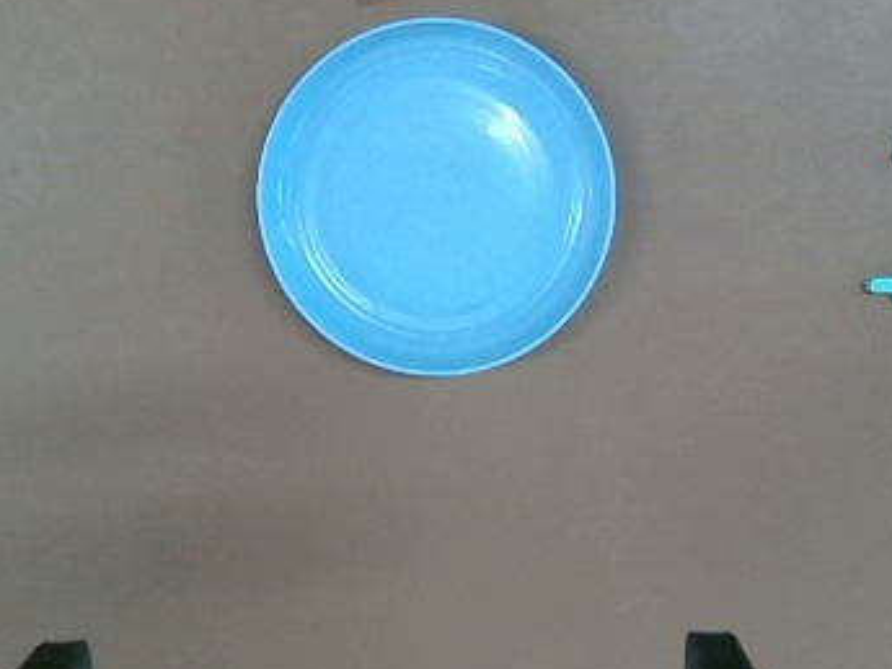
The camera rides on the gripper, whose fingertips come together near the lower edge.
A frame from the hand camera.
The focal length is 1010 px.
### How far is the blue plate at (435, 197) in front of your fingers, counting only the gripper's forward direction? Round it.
41 centimeters

